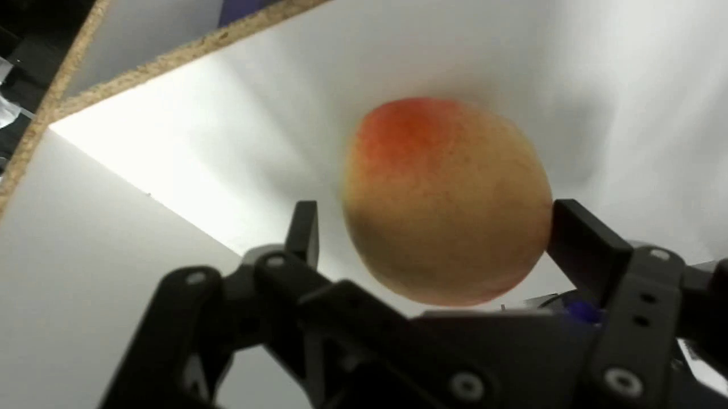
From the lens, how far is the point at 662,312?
0.279 feet

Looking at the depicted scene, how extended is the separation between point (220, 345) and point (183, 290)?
17 millimetres

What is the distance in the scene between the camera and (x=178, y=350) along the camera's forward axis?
0.081 metres

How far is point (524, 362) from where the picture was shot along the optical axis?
0.269ft

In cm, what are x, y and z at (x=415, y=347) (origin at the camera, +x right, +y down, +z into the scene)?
(0.9, 2.6, 7.6)

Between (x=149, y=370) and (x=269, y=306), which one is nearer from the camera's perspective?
(x=149, y=370)

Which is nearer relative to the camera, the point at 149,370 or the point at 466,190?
the point at 149,370

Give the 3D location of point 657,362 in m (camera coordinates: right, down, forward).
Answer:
(0.051, 0.027, 0.073)

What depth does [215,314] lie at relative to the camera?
0.333 ft

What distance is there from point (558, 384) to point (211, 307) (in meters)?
0.076

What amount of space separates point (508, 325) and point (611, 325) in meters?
0.020

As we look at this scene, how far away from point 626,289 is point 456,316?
0.125ft

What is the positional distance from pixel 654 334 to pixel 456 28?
0.098 m

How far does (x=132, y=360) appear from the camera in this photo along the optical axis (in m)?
0.079

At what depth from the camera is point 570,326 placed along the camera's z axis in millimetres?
92

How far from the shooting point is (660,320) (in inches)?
3.26

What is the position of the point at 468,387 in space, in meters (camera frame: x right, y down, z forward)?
(0.017, 0.030, 0.068)

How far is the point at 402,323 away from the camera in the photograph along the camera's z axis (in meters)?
0.082

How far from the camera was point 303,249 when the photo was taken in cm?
12.3

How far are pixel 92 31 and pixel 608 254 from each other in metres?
0.279
